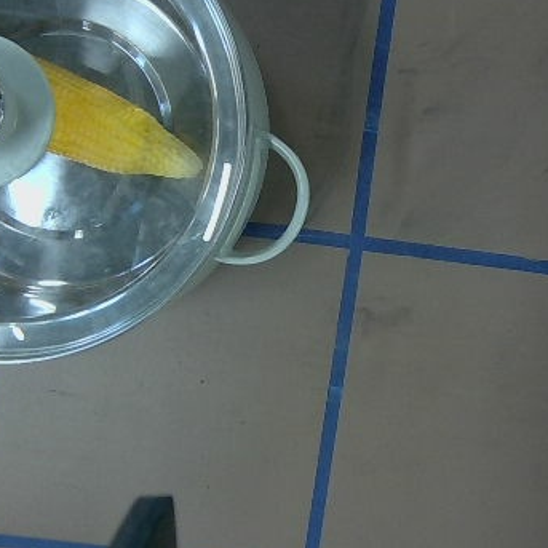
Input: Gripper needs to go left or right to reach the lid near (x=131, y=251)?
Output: left
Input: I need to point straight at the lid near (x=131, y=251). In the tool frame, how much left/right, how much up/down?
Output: left 132 mm, up 24 mm
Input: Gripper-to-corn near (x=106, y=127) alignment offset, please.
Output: left 142 mm, up 94 mm
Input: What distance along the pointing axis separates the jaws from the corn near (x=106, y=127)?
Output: about 256 mm
